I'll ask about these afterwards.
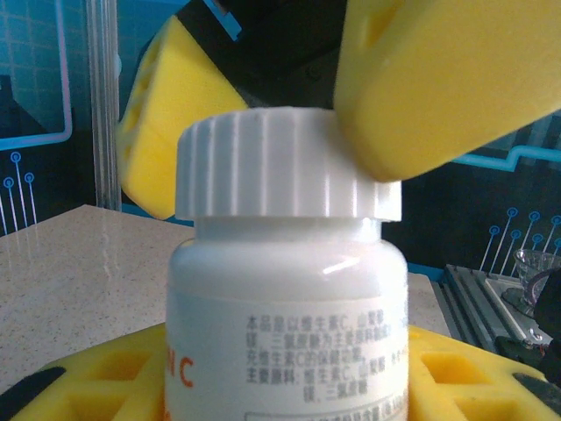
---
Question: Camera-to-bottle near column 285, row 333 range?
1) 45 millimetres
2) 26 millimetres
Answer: 1) 45 millimetres

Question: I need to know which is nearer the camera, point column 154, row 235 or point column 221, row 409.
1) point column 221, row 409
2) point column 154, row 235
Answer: 1) point column 221, row 409

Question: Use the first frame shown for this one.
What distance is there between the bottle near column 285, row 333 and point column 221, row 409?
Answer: 14 millimetres

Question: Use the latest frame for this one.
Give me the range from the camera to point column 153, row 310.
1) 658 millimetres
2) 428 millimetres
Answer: 2) 428 millimetres

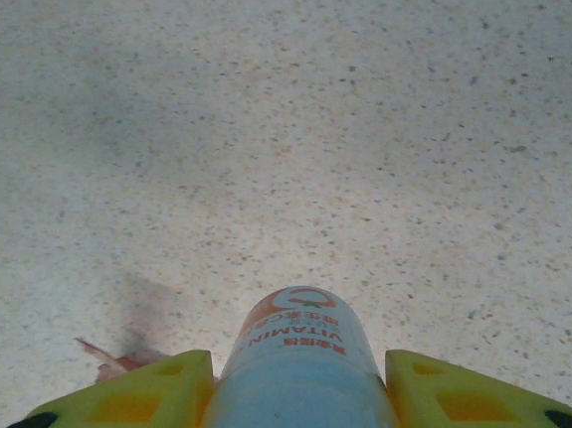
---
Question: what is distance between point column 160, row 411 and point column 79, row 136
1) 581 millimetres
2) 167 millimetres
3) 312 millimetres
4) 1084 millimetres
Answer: 3) 312 millimetres

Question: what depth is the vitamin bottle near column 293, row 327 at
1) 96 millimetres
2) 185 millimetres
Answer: 1) 96 millimetres

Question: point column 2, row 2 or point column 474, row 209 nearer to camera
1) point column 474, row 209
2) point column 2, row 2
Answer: 1) point column 474, row 209

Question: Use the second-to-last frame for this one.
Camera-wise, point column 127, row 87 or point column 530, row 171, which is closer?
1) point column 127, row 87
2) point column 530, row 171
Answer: 2) point column 530, row 171

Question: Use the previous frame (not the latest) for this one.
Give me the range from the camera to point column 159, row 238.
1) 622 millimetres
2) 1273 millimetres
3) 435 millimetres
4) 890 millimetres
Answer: 1) 622 millimetres

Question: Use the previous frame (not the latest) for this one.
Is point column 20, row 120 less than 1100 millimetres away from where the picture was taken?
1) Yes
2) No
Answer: 1) Yes

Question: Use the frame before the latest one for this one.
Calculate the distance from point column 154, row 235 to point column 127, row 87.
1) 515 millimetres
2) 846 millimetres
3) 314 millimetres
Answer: 3) 314 millimetres

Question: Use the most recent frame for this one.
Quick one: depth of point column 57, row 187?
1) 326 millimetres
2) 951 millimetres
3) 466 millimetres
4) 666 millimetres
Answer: 1) 326 millimetres

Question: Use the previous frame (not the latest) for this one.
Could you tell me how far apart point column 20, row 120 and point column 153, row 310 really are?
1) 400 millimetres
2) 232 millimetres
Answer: 1) 400 millimetres

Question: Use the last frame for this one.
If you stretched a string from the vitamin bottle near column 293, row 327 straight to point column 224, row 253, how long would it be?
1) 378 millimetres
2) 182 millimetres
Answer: 2) 182 millimetres

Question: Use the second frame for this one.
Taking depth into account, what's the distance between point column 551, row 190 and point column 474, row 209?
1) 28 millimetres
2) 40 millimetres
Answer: 2) 40 millimetres

